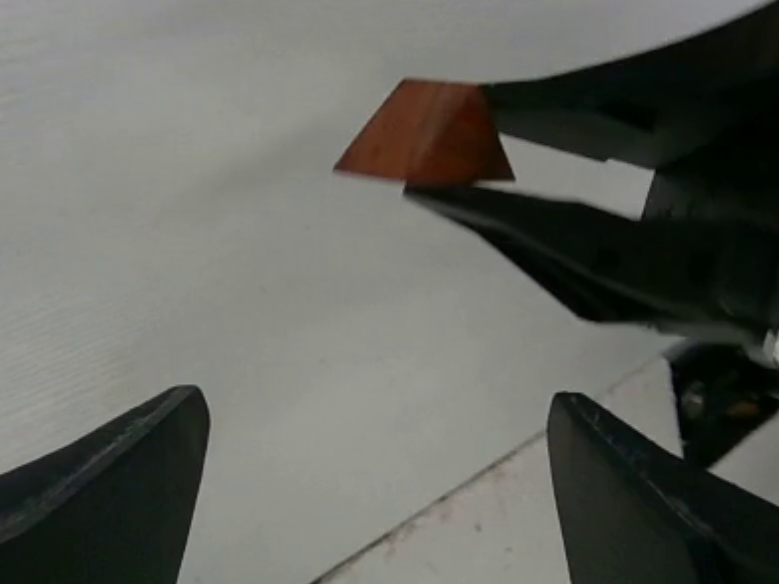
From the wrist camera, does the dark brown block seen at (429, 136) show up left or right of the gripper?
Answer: right
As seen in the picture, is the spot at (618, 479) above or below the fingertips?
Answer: below
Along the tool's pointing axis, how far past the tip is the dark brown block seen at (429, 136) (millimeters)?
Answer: 104
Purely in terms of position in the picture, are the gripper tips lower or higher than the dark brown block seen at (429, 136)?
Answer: lower
